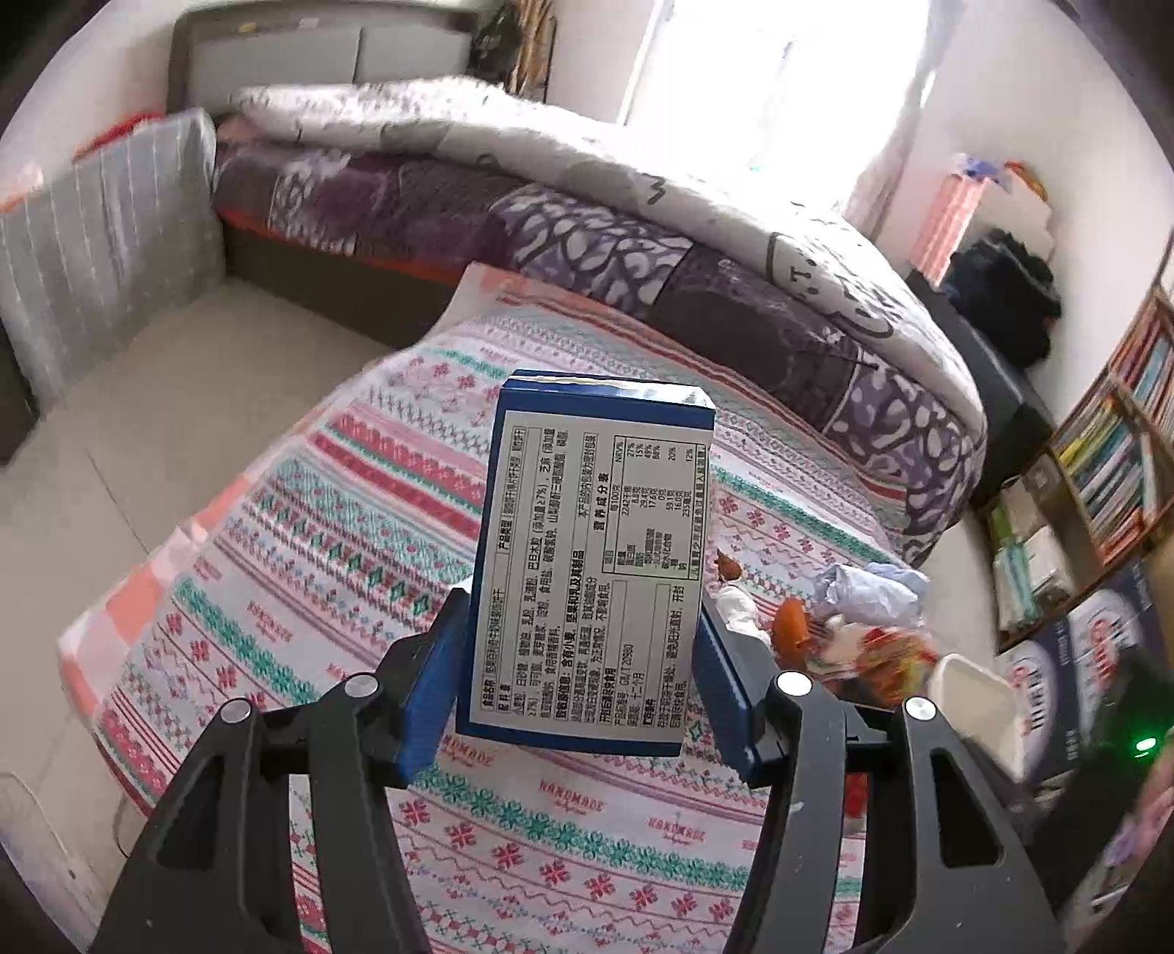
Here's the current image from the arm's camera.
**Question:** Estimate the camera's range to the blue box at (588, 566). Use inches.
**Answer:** 4.1 in

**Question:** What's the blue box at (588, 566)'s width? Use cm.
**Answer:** 5.4 cm

